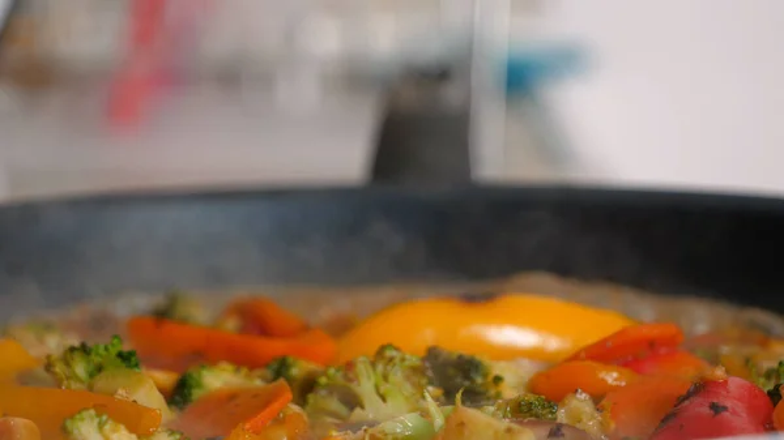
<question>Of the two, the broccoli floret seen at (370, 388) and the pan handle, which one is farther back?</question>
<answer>pan handle</answer>
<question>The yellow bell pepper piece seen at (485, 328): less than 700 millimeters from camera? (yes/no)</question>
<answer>yes</answer>
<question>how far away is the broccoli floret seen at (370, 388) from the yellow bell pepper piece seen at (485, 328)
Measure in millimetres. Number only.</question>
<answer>53</answer>
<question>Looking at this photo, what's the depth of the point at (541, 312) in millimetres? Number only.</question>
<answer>379</answer>
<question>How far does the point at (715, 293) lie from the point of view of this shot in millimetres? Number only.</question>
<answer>422</answer>
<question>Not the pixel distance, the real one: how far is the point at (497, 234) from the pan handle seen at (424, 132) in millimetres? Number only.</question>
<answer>110</answer>
